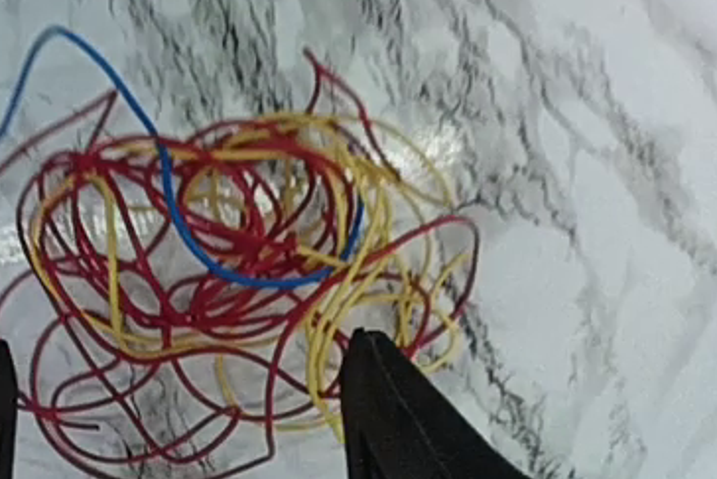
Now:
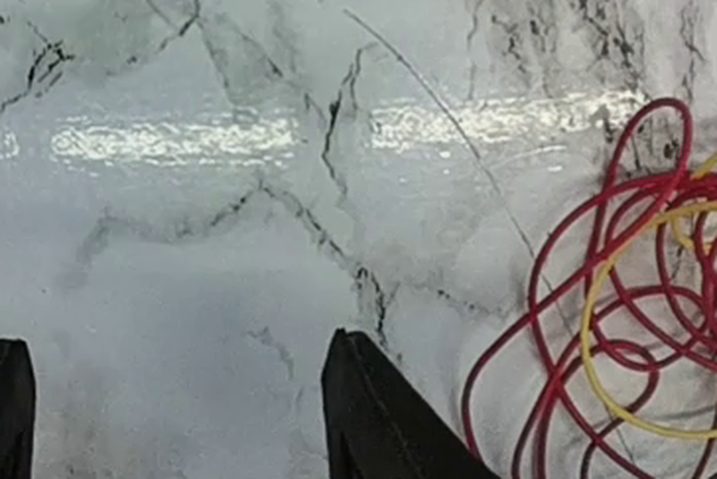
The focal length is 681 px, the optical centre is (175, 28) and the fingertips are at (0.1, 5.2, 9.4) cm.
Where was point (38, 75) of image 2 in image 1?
out of view
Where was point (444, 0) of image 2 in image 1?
[135, 91]
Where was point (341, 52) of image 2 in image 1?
[66, 133]
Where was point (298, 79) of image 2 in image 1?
[39, 156]
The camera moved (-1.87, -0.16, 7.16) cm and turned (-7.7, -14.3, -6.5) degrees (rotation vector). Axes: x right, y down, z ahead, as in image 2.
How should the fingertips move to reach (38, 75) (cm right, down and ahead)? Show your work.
In image 1: out of view, so can't triangulate
Estimated depth ≈ 16.2 cm
Right of the camera = (x - centre x) × depth / focal length = (38 - 175) × 16.2 / 681 = -3.3 cm
Down from the camera = (y - centre y) × depth / focal length = (75 - 28) × 16.2 / 681 = 1.1 cm
From the fingertips = (right, down, depth) - fingertips = (-3.3, 1.1, 16.2) - (0.1, 5.2, 9.4) = (-3.4, -4.1, 6.8) cm
Would closing now pinch that exact spot? no
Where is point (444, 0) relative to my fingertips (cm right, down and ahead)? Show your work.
In image 1: (135, 91)
Lens distortion: too large to triangulate
Estimated depth ≈ 14.4 cm
Right of the camera ≈ 6.0 cm
Down from the camera ≈ -0.6 cm
From the fingertips = (right, down, depth) - fingertips = (6.0, -0.6, 14.4) - (0.1, 5.2, 9.4) = (5.9, -5.8, 5.0) cm
Would closing now pinch that exact spot? no
